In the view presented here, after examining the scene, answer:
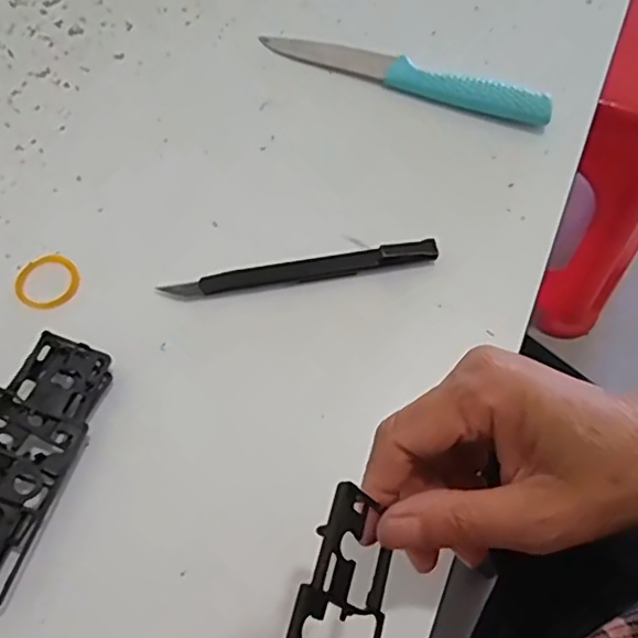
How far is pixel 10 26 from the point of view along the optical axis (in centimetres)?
44.1

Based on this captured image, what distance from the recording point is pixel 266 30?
0.432 m

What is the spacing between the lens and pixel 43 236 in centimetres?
37.0

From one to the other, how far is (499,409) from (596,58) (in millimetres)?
298

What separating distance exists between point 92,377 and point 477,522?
19.9 cm

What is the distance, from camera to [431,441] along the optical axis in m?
0.215

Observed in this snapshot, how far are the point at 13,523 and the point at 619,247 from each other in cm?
97.0

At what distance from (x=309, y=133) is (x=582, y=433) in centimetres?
25.7

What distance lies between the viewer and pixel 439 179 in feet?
1.252

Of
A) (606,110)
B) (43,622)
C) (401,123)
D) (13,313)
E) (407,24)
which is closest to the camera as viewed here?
(43,622)

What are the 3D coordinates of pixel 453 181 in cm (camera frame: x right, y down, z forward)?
(8.0, -8.1, 38.4)

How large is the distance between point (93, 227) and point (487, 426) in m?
0.257

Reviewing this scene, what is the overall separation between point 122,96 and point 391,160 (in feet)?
0.554

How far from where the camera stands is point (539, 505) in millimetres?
207

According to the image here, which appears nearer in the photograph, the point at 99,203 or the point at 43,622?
the point at 43,622

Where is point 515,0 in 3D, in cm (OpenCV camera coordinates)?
(13.2, -21.1, 44.1)

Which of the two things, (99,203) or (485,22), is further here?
(485,22)

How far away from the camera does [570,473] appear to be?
0.674ft

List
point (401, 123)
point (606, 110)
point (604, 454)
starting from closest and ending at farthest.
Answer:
point (604, 454)
point (401, 123)
point (606, 110)

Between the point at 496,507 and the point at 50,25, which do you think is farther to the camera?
the point at 50,25

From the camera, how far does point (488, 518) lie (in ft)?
0.683

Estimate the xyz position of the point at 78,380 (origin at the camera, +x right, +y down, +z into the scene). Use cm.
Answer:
(-11.5, 3.0, 31.6)

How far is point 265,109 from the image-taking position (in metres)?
0.406
